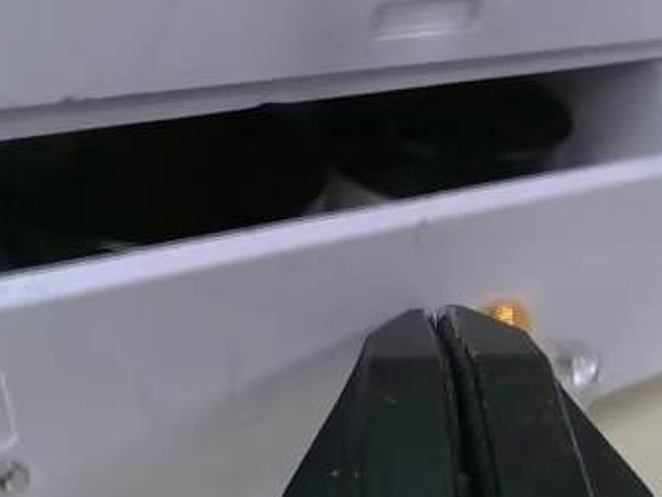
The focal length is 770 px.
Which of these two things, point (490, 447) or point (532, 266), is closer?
point (490, 447)

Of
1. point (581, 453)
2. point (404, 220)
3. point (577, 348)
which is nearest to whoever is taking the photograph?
point (581, 453)

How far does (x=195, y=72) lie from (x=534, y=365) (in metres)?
0.061

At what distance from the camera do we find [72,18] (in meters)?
0.094

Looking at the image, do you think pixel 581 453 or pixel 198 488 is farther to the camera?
pixel 198 488

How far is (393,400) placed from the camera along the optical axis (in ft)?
0.237

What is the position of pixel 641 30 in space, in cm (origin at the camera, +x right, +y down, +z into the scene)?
(5.9, -4.1, 14.3)

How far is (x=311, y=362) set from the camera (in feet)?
0.319

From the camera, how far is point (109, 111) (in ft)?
0.346

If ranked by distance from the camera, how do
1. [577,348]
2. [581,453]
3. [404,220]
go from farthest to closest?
1. [577,348]
2. [404,220]
3. [581,453]

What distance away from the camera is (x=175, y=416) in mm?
94

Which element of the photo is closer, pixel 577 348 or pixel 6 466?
pixel 6 466

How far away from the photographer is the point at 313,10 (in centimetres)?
10.9

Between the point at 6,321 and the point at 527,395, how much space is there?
53 mm

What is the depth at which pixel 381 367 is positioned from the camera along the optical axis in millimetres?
78

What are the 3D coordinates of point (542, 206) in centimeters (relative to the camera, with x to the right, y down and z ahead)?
(2.8, -0.6, 10.1)

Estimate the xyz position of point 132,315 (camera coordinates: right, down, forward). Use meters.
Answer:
(-0.022, 0.007, 0.084)

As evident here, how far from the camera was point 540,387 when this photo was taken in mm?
72

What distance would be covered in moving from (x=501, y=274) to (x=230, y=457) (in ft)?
0.145

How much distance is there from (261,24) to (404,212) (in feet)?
0.115

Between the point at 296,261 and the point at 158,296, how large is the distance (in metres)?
0.016

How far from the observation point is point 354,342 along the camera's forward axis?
98 mm
